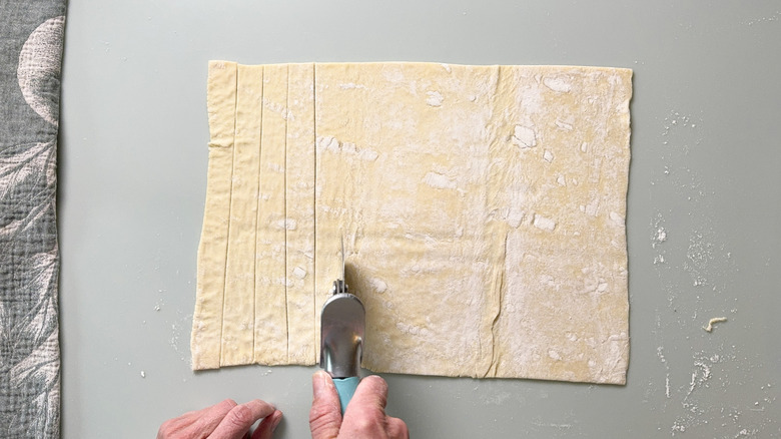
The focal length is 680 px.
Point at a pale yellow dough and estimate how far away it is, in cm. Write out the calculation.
Position in the image: (421, 215)
Edge pixels: (207, 206), (622, 225)
Apparent size = sqrt((622 - 207)^2 + (225 - 206)^2) = 415 px
Physical size: about 36.1 cm
Distance from the camera = focal length * physical size / apparent size = 680 * 36.1 / 415 = 59.2 cm
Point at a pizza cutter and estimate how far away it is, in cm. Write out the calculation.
Position in the image: (342, 337)
Edge pixels: (342, 237), (342, 413)
Apparent size = 413 - 237 = 176 px
Physical size: about 14.3 cm
Distance from the camera = focal length * physical size / apparent size = 680 * 14.3 / 176 = 55.2 cm
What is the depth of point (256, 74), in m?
0.605
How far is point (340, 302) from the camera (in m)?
0.555
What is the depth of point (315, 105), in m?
0.599
